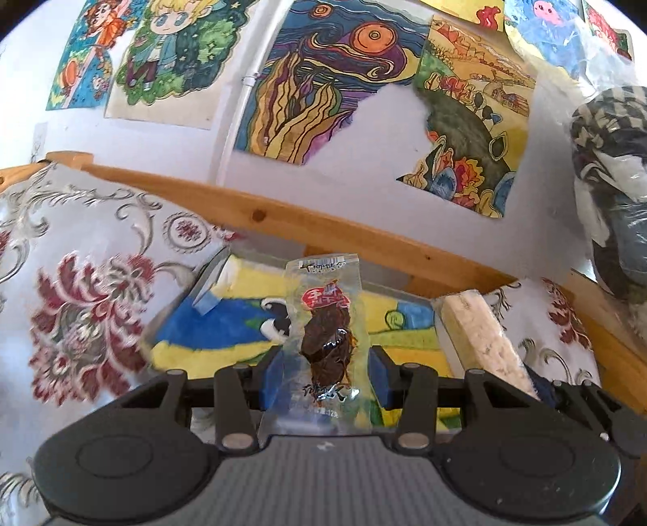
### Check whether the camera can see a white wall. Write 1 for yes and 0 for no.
1

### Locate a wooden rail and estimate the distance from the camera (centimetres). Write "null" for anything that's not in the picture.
(307,227), 46 centimeters

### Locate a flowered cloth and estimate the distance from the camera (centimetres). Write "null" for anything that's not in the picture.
(81,263), 25 centimeters

